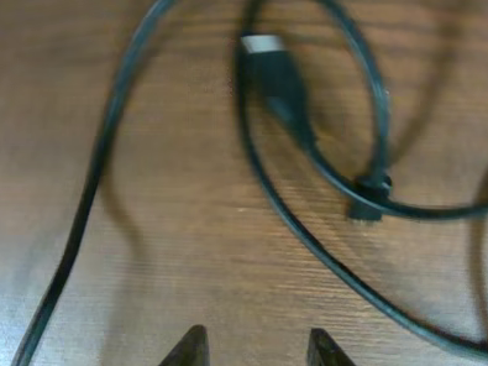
**After turning this image a quarter turn counterclockwise, is the small black plug at (365, 213) above or below the silver-tipped plug at (266, 50)?
A. below
B. above**
B.

**Seen from the camera, does reaching the silver-tipped plug at (266, 50) from its left put the hand between the small black plug at (365, 213) and the silver-tipped plug at (266, 50)?
A. yes
B. no**
B.

